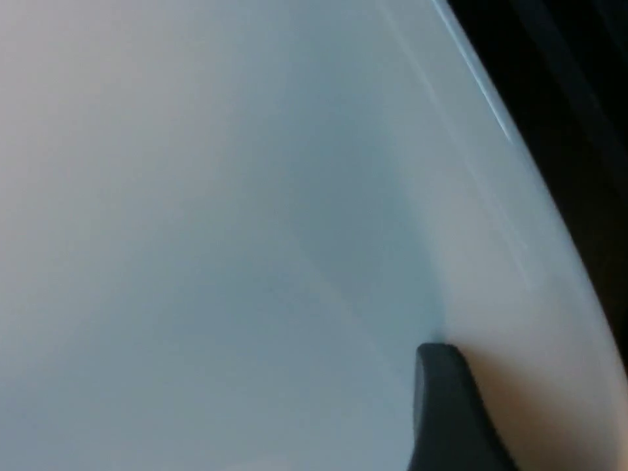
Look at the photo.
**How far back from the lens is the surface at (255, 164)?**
12.5 cm

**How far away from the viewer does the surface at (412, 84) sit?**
10.9 cm

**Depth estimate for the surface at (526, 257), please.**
10.6 cm

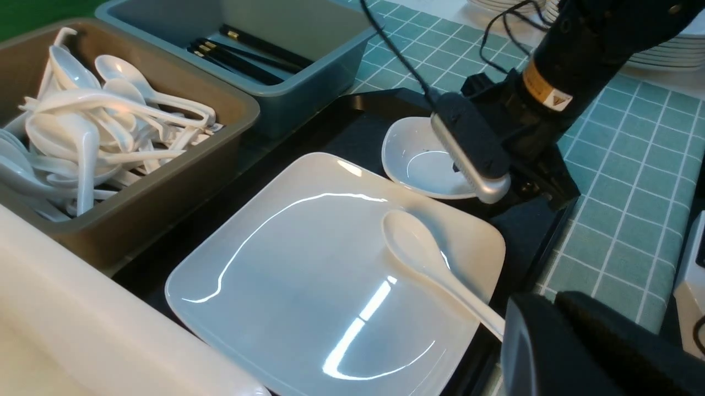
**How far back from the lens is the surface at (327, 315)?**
41.3 cm

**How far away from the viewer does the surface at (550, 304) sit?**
10.6 cm

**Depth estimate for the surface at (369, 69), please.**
70.8 cm

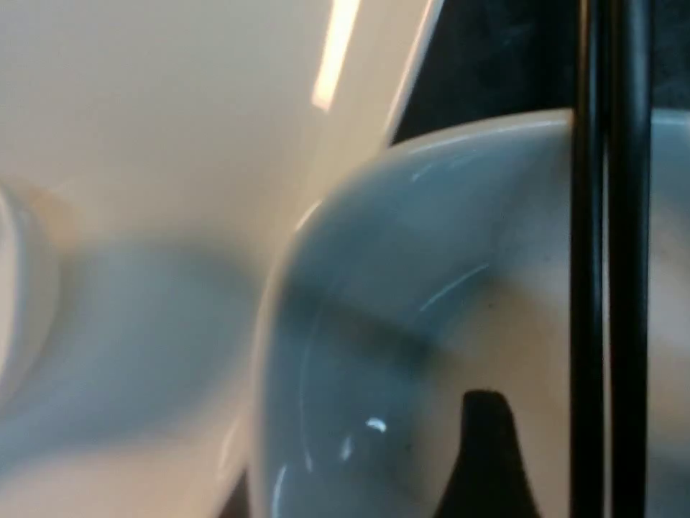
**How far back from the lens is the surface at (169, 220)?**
14.9 cm

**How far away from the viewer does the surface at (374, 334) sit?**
13.8 cm

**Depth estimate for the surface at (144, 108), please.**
14.6 cm

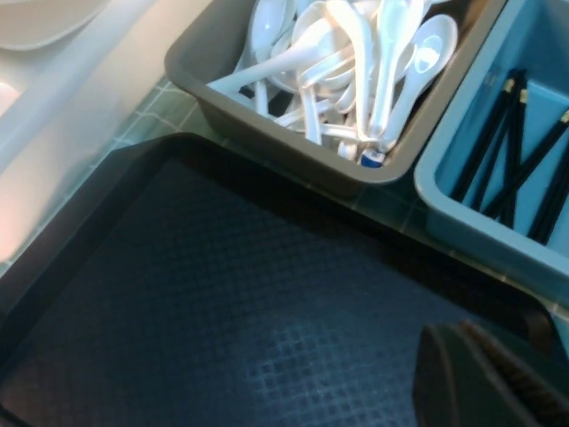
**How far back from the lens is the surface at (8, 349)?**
42.2 cm

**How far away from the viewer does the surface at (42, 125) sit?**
38.3 cm

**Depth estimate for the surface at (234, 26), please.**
53.2 cm

